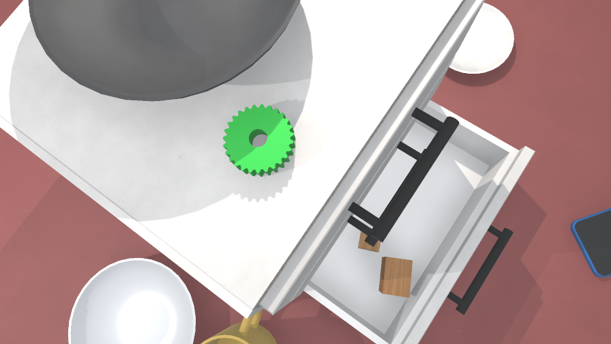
How far does the mug at [242, 334] sit from the block at [395, 276] in cm? Roughly is fine. Just the number.

19

How far does the point at [407, 165] sit from the gear at [254, 127] in cm? Roughly is fine. Just the number.

32

How far does the point at [32, 224] sit from the point at [215, 323] in cm? Roughly is fine. Just the number.

31

How far does the point at [517, 7] sit from the point at [492, 39] in cm? Roughly is fine. Just the number.

7

How far does the point at [190, 232] sit from the point at [338, 271] in cm? Roughly is fine. Just the number.

29

